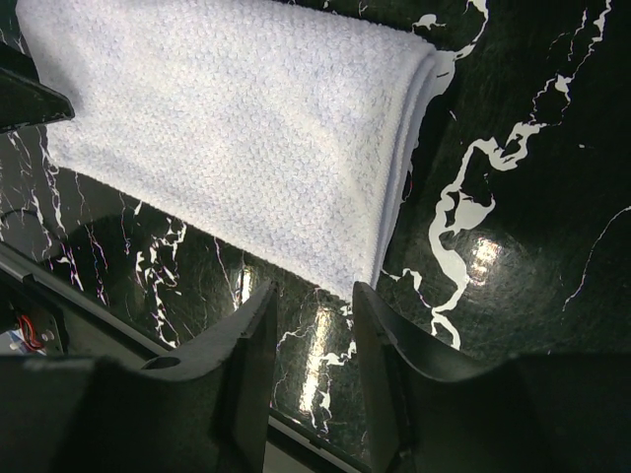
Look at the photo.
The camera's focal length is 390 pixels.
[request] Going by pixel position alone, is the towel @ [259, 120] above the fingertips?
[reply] Yes.
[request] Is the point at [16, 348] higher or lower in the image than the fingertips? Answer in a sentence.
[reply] The point at [16, 348] is lower in the image.
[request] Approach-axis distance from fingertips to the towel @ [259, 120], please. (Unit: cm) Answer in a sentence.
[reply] In the pointing direction, the distance still to close between the jaws and the towel @ [259, 120] is 8.1 cm.
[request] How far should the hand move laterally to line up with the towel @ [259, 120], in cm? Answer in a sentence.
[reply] Measured sideways from the fingers, the position of the towel @ [259, 120] is 2.6 cm to the left.
